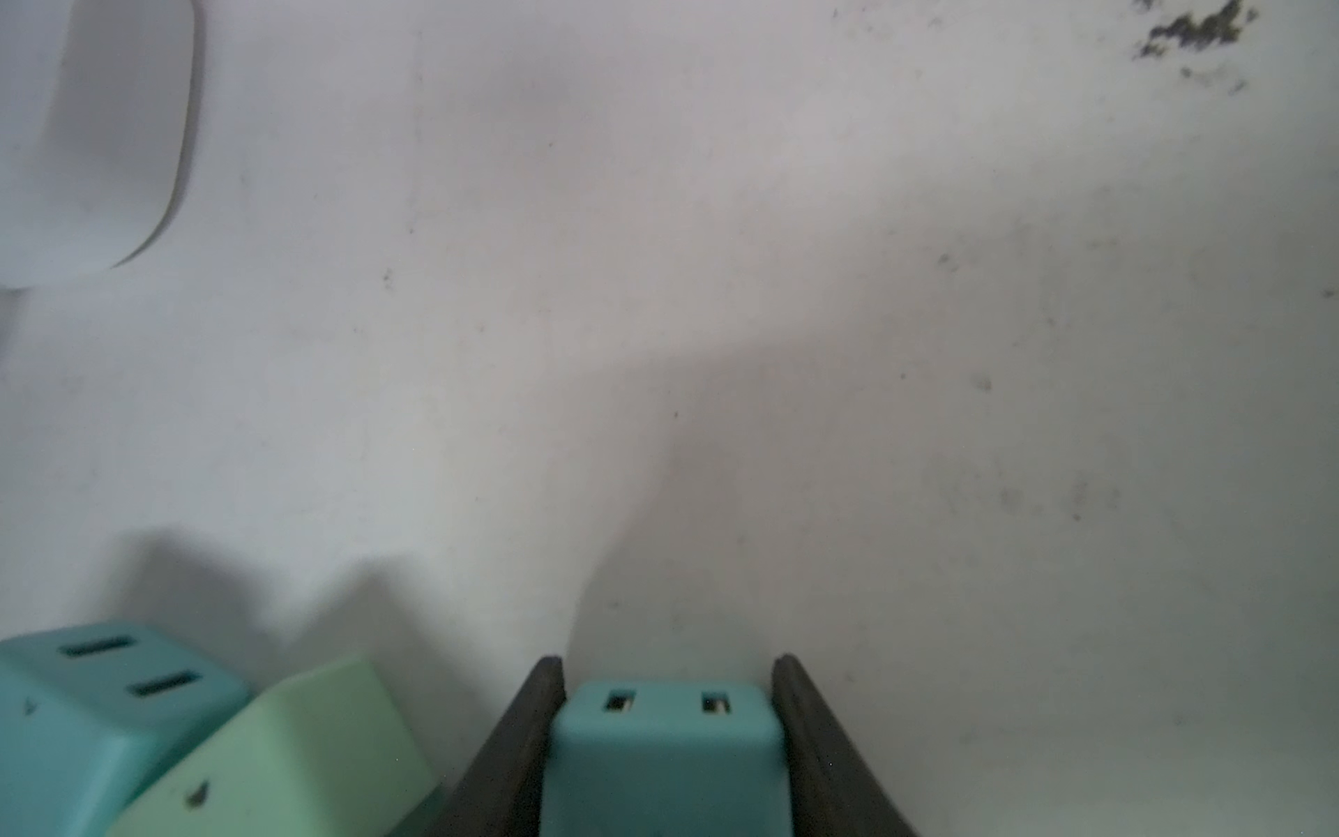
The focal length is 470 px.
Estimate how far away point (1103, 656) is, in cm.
9.5
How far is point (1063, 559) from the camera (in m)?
0.10
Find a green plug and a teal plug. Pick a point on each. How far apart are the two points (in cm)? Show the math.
Green plug: pixel (290, 740), depth ≈ 8.3 cm
Teal plug: pixel (663, 754), depth ≈ 7.5 cm
Offset across the image ≈ 6.6 cm
Depth offset = 8.3 - 7.5 = 0.8 cm
Total distance = √(offset across the image² + depth offset²) = √(6.6² + 0.8²) = 6.6 cm
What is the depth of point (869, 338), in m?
0.11
